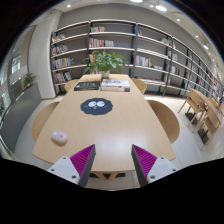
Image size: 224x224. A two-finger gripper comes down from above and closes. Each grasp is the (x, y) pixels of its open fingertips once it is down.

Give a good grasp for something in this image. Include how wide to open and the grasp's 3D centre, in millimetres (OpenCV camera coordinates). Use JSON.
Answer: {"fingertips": [[55, 144], [64, 131]], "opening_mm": 85, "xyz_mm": [-254, 126, 354]}

